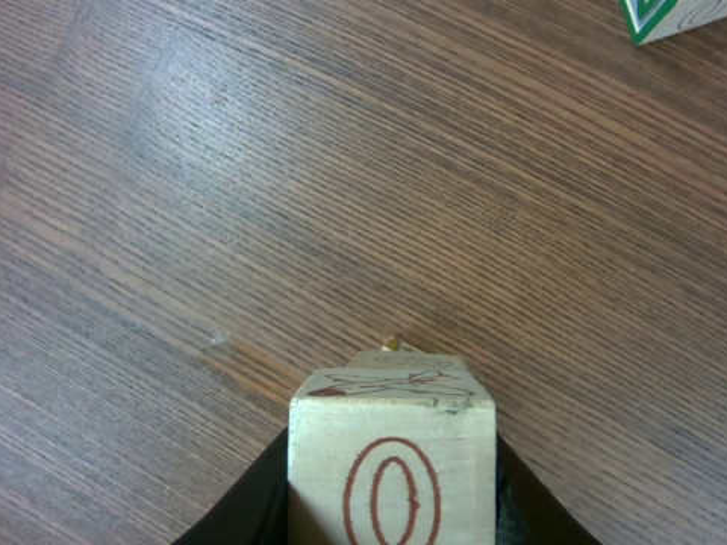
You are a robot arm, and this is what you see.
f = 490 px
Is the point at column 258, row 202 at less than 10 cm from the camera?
No.
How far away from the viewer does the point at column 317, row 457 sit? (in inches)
3.0 in.
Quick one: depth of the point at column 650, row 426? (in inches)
6.3 in.
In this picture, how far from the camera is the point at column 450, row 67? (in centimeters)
16.9 cm.
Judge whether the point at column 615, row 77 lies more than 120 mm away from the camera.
Yes.
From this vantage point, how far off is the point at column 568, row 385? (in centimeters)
16.2 cm.
